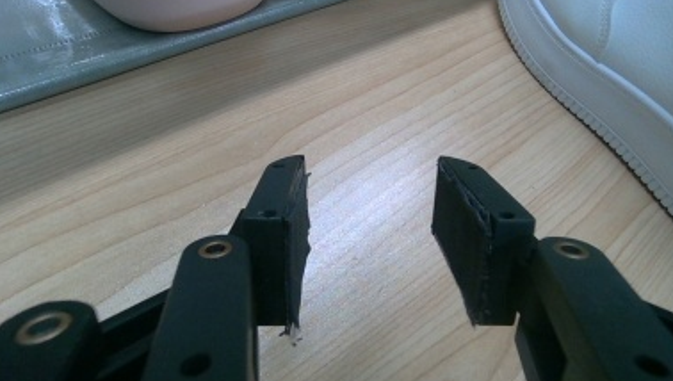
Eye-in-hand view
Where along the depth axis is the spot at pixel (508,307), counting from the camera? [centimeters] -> Approx. 8.3 centimetres.
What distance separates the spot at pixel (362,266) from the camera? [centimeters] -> Approx. 15.9 centimetres.
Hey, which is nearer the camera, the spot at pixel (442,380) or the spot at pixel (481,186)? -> The spot at pixel (481,186).
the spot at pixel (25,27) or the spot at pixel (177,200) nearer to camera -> The spot at pixel (177,200).
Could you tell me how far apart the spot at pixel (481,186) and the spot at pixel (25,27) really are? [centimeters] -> Approx. 22.4 centimetres.
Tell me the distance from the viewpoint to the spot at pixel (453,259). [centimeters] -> Approx. 9.9 centimetres.
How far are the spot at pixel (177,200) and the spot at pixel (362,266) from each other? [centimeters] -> Approx. 8.1 centimetres.
